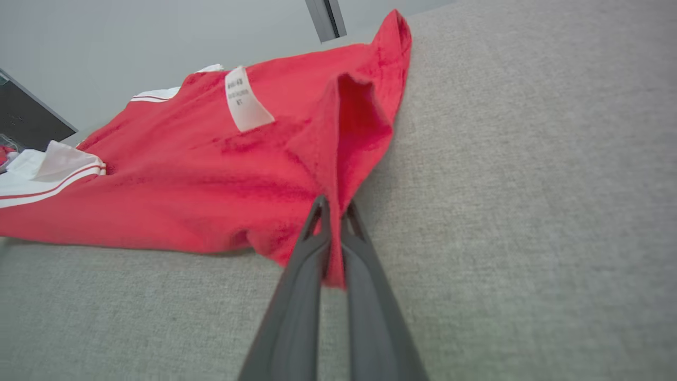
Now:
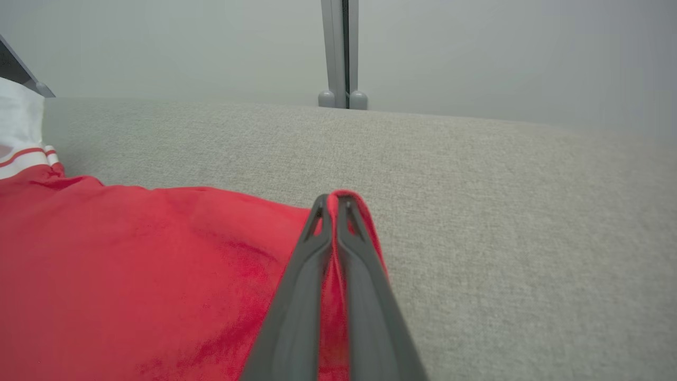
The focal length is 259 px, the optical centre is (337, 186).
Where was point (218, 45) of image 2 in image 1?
[218, 41]
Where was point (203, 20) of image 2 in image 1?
[200, 23]
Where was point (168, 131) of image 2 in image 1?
hidden
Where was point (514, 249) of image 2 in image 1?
[488, 54]
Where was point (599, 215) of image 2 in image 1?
[560, 16]
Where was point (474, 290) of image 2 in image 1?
[457, 83]
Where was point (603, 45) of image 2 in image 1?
out of view
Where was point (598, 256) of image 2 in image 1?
[561, 37]
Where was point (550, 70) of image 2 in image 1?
out of view
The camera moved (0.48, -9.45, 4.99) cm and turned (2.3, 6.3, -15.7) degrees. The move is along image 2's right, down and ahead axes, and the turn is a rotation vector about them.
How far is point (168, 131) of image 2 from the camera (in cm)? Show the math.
Match in image 1: hidden, so can't triangulate
Depth ≈ 26.3 cm
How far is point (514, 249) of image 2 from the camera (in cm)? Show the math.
Match in image 1: (488, 54)
Lens distortion: small
Without the rotation = (488, 54) rotated by (-2.3, -6.3, 15.7) degrees = (476, 112)
Parallax in y = 112 − 249 = -137 px
Pixels from centre = 112 − 186 = -74 px
Depth = (focal length × move down − pixels from centre × move ahead) ÷ parallax = (259 × (-9.45) − (-74) × 4.99) ÷ (-137) = (-2447.55 − (-369.26)) ÷ (-137) = -2078.29 ÷ (-137) = 15.2 cm
